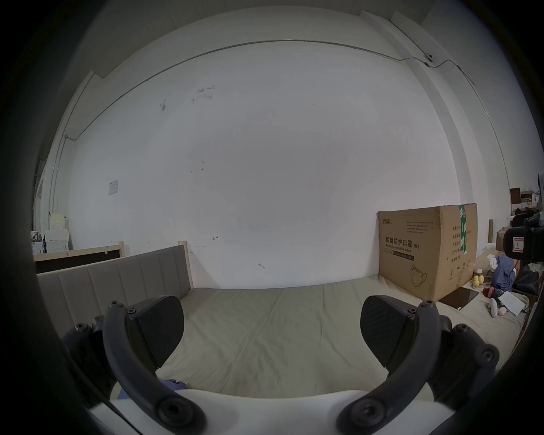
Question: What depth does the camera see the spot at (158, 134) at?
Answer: around 1.208m

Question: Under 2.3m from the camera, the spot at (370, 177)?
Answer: yes

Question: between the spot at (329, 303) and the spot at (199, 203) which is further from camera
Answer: the spot at (199, 203)

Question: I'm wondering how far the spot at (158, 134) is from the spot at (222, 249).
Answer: around 1.330m

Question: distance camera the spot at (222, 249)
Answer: around 1.145m

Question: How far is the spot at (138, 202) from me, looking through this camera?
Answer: around 1.196m

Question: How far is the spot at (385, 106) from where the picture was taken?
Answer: around 1.087m

